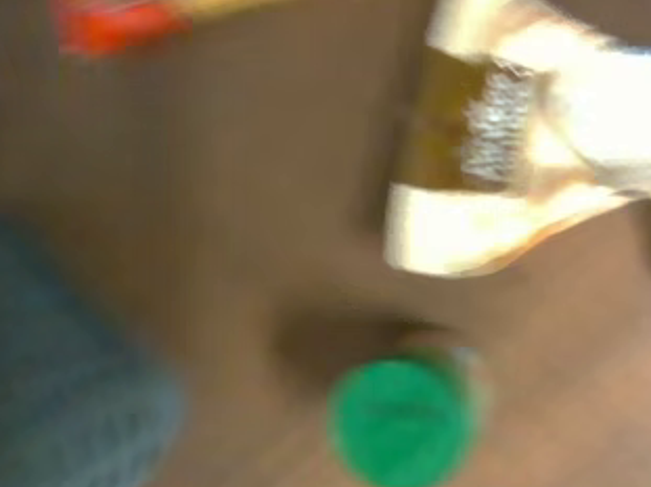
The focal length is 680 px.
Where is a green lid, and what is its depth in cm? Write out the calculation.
Position in the image: (405, 419)
Edges: (333, 425), (474, 425)
Size in the image = 474 - 333 = 141 px
Physical size ≈ 6.7 cm
Depth = focal length × physical size / size in the image = 680 × 6.7 / 141 = 32.3 cm
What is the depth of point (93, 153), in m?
0.435
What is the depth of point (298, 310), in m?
0.414
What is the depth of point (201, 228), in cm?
42.3
